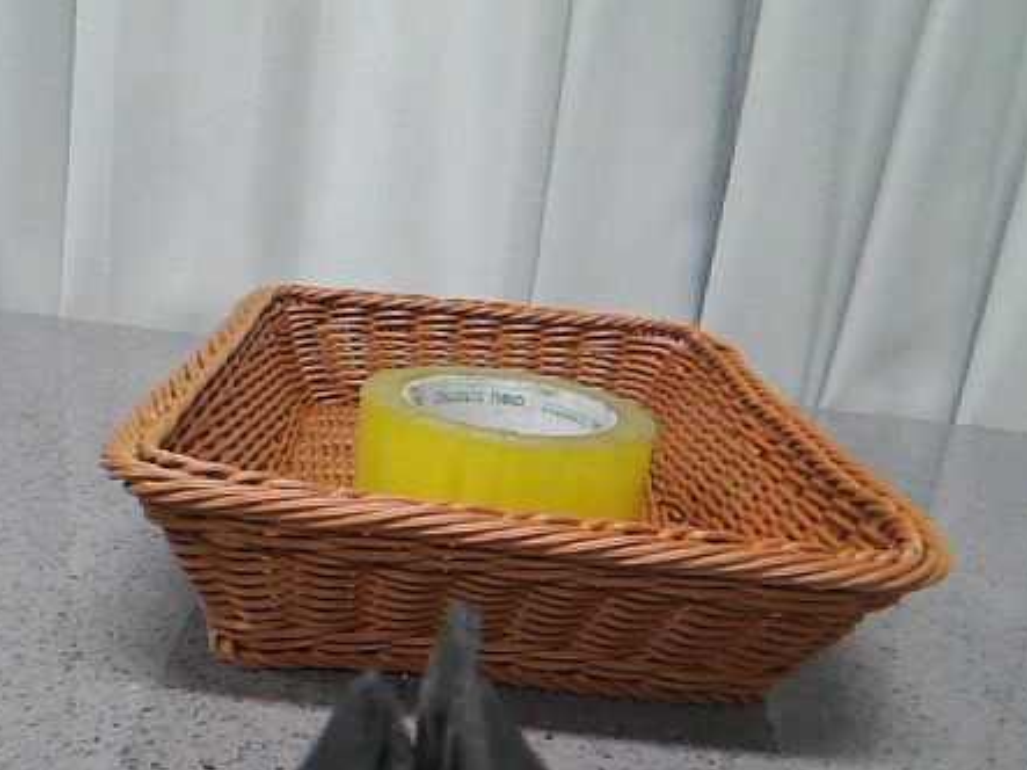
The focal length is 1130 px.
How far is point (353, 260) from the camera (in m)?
0.77
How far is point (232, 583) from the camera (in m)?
0.32
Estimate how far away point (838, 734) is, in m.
0.35
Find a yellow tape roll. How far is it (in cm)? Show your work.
Pixel: (446, 432)
Opposite edges: (360, 424), (650, 454)
Size in the image = √((650 − 360)² + (454 − 424)²) = 292 px
Actual size ≈ 10.5 cm
Depth = focal length × actual size / size in the image = 1130 × 10.5 / 292 = 40.6 cm
